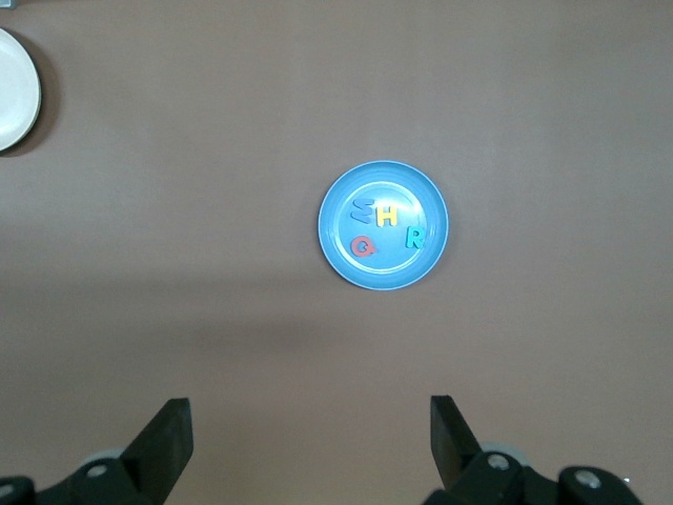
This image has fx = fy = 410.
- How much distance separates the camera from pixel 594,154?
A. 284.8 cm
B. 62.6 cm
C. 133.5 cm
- B
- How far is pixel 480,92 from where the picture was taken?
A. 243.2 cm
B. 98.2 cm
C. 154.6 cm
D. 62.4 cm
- D
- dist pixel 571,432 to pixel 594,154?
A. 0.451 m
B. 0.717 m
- A
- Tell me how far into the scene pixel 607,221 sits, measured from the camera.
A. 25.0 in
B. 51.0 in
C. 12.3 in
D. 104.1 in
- A
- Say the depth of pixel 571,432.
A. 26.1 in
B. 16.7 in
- A
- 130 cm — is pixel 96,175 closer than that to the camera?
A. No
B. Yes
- B
